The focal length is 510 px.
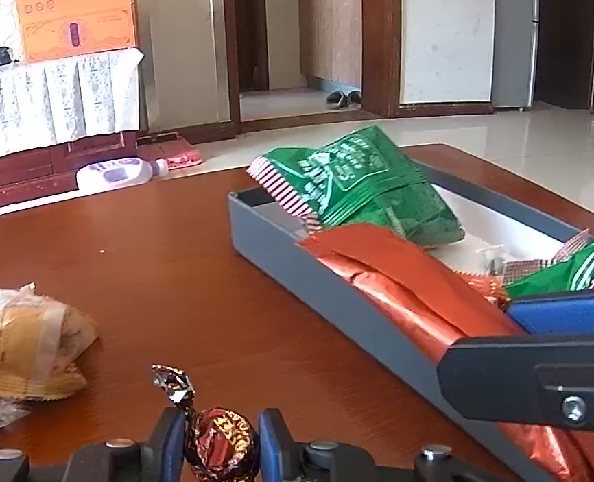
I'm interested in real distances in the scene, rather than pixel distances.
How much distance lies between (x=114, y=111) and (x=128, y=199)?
145.5 centimetres

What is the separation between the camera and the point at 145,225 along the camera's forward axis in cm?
41.0

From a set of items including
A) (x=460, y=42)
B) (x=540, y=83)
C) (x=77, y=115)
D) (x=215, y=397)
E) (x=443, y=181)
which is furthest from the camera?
(x=540, y=83)

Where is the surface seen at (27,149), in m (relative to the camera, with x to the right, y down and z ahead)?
(-0.966, -0.357, 1.669)

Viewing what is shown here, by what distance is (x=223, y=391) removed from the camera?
240 mm

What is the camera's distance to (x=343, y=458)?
10.4cm

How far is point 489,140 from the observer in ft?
8.76

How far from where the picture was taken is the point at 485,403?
10.6 cm

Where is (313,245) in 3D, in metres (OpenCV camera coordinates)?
(0.005, 0.001, 0.149)

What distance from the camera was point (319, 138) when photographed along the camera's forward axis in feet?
8.04

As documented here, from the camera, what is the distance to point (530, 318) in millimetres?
124

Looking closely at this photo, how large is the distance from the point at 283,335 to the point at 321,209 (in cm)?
7.8

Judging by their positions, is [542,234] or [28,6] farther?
[28,6]

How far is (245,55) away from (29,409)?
382.0 centimetres

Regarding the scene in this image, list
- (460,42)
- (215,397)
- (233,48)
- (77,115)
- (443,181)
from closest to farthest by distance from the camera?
(215,397) → (443,181) → (77,115) → (233,48) → (460,42)

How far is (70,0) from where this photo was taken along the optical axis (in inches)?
60.13

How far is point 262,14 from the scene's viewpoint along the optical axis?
3.64 m

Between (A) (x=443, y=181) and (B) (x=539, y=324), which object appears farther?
(A) (x=443, y=181)

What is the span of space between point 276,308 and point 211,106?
2219 millimetres

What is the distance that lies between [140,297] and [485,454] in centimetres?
22.3

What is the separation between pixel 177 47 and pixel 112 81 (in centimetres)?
58.9

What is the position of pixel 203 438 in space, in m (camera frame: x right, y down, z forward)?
(-0.027, 0.059, 0.145)

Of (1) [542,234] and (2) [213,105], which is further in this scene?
(2) [213,105]
